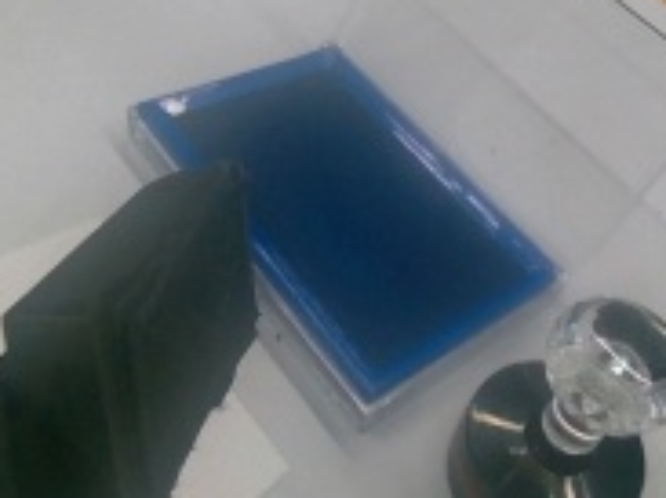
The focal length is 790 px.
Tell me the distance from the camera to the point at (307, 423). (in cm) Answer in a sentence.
I'd say 23.5 cm.
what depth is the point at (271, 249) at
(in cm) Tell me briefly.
Close to 25.4 cm.
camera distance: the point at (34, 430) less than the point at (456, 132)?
Yes.
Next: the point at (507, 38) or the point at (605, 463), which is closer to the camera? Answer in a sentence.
It looks like the point at (605, 463) is nearer.
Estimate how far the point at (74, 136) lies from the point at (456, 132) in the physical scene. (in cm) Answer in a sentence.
The distance is about 13.7 cm.
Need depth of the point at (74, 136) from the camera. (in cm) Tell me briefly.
Close to 29.0 cm.
